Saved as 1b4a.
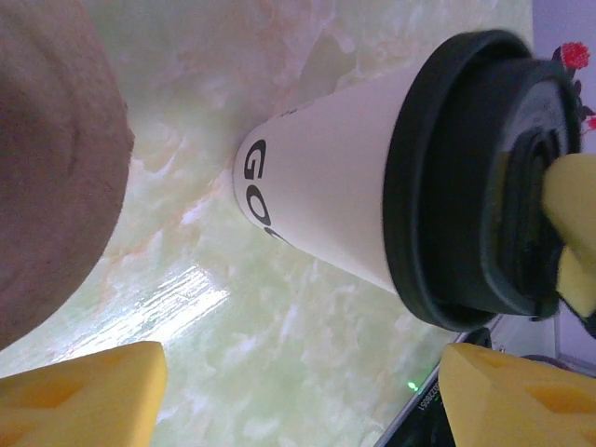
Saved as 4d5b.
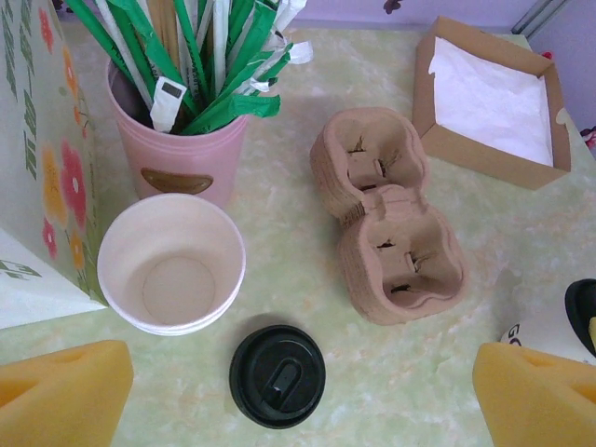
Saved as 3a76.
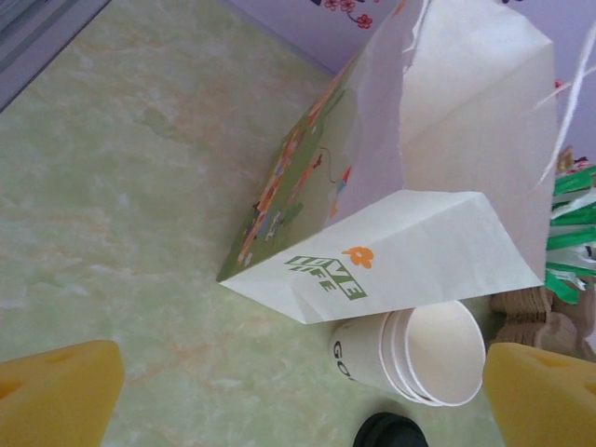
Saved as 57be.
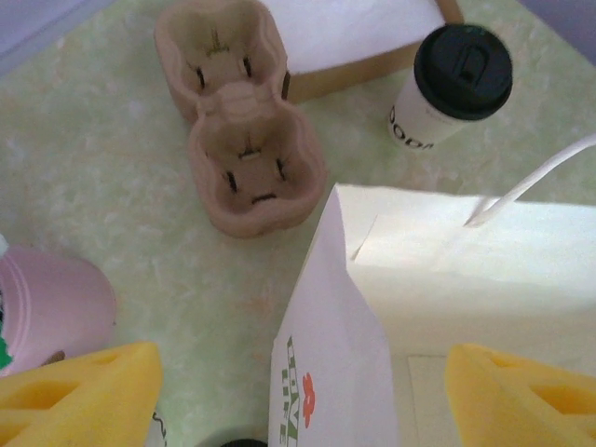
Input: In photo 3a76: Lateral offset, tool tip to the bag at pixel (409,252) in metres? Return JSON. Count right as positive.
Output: {"right_m": 0.067}
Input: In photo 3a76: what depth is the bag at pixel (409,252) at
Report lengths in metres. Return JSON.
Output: {"value_m": 0.231}
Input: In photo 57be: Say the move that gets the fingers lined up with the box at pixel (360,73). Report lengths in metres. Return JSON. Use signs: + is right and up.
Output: {"right_m": 0.059, "up_m": 0.022}
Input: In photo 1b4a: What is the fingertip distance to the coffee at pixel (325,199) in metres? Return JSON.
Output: {"value_m": 0.041}
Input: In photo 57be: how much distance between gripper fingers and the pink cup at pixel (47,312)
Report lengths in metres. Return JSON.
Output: {"value_m": 0.206}
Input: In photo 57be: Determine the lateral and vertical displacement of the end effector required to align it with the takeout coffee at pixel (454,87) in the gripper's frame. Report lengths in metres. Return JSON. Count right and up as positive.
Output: {"right_m": 0.121, "up_m": 0.025}
